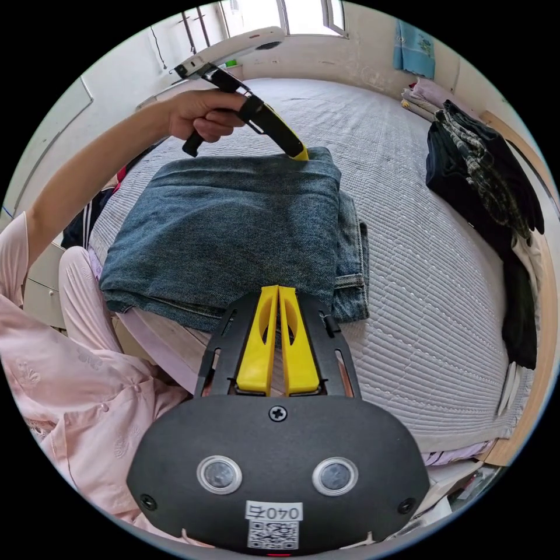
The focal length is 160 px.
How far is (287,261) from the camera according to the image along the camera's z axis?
0.17m

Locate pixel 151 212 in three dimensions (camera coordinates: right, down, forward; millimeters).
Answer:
(-224, -129, 212)

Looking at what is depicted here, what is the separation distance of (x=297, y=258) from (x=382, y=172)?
0.31 m

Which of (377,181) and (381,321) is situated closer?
(381,321)

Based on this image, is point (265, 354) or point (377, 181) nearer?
point (265, 354)

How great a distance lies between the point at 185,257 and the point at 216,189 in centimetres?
11.7

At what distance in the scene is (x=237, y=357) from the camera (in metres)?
0.07

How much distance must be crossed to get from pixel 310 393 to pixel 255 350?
31 mm

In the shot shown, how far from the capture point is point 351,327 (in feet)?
0.60

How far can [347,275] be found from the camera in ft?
0.55

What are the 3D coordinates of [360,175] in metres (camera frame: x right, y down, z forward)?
(0.159, -0.224, 0.260)

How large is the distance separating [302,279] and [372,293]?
0.339 feet

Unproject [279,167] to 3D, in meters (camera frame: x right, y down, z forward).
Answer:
(-0.002, -0.182, 0.209)

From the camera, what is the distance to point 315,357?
70mm

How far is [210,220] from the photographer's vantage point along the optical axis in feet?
0.61

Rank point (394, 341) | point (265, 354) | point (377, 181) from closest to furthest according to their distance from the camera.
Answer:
1. point (265, 354)
2. point (394, 341)
3. point (377, 181)

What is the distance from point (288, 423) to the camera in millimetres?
41

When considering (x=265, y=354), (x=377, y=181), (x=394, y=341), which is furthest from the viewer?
(x=377, y=181)

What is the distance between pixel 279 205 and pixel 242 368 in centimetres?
18.5

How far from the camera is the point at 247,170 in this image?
0.707ft

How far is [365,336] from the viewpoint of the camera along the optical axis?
0.582ft

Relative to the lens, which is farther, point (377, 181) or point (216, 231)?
point (377, 181)

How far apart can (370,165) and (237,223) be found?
1.055ft
